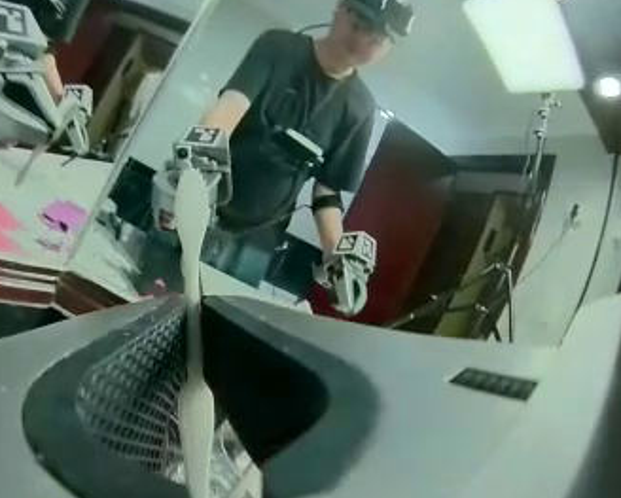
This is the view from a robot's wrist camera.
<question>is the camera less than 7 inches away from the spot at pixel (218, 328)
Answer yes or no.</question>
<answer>Yes.</answer>
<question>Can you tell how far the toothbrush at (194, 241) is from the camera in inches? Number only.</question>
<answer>4</answer>
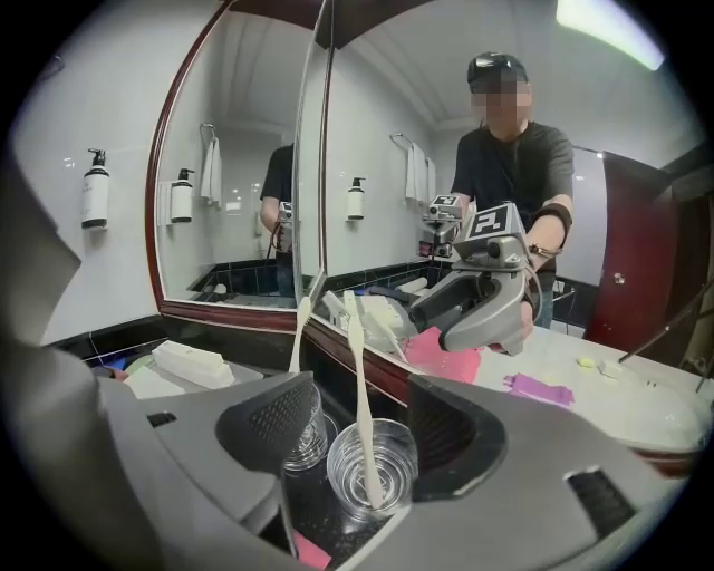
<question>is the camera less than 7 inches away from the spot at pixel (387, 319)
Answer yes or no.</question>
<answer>No.</answer>
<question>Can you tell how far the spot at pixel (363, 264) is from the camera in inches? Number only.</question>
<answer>31</answer>
